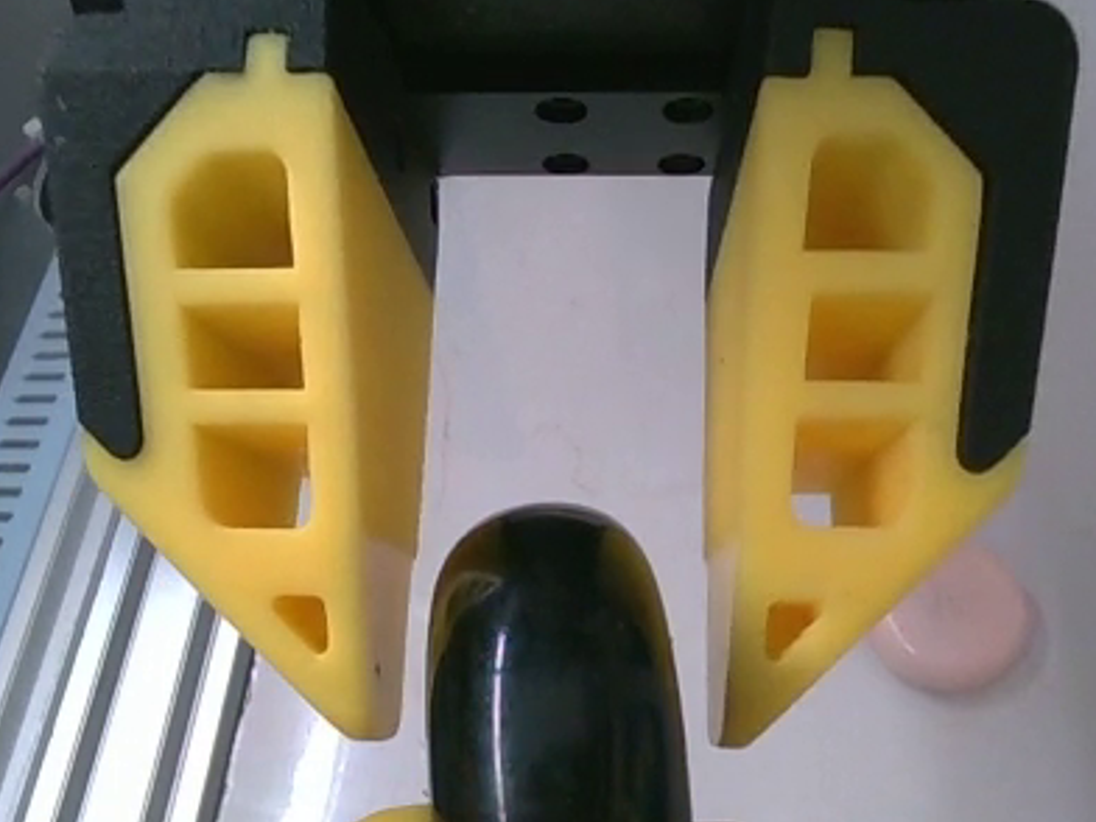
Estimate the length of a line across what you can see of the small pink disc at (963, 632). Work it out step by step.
Actual size ≈ 4.6 cm
Endpoints: (909, 684), (1016, 582)
Size in pixels = sqrt((1016 - 909)^2 + (684 - 582)^2) = 148 px
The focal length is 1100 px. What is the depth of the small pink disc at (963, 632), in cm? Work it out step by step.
Depth = focal length * actual size / size in pixels = 1100 * 4.6 / 148 = 34.2 cm
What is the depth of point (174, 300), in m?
0.10
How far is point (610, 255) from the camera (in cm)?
45.0
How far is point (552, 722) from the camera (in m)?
0.08
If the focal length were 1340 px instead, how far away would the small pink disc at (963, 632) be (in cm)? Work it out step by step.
Depth = focal length * actual size / size in pixels = 1340 * 4.6 / 148 = 41.6 cm
